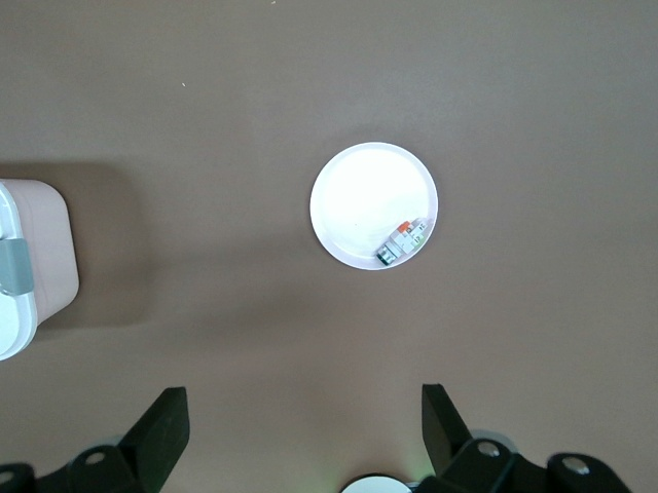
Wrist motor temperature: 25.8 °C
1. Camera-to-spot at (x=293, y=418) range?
It's 659 mm away.
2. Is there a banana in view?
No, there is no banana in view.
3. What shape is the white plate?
Round, like a circle.
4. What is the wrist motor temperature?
The wrist motor temperature is 25.8 °C.
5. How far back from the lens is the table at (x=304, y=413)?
It's about 657 mm away.
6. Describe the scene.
A plain grey-brown surface holds a white plate with a small white, orange and green object near its edge. A pale container with a grey-blue latch is partly in view on the left. Black gripper parts show along the bottom, with part of a white round object between them.
